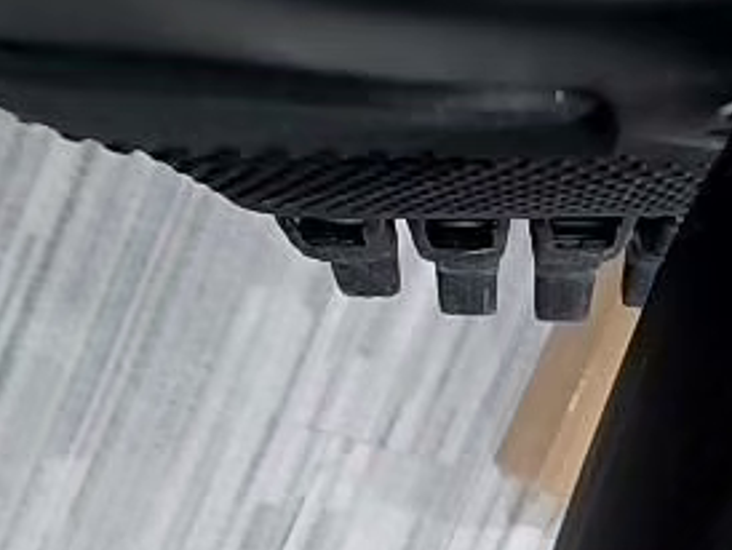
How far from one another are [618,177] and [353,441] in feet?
2.967

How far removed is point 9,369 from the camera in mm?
712

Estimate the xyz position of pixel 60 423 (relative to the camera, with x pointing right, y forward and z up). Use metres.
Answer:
(-0.255, 0.747, -0.130)

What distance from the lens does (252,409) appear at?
865mm

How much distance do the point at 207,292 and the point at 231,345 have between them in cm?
6.4

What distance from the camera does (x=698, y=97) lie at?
0.193ft

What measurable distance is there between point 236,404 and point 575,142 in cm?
80.9

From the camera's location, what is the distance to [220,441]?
2.790 ft

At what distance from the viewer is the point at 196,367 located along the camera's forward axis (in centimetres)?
81.4

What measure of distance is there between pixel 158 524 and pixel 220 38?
0.838 metres

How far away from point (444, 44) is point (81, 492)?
2.597 feet

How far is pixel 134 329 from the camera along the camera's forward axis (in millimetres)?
768

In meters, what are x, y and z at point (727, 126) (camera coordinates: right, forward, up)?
(0.029, 0.063, 0.012)

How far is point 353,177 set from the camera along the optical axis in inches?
4.12

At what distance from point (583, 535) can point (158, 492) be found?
2.626 ft

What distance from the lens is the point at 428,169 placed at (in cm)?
9.8

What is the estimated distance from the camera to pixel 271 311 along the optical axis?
851 millimetres

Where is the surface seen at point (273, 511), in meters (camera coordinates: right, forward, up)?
(-0.102, 0.916, -0.266)
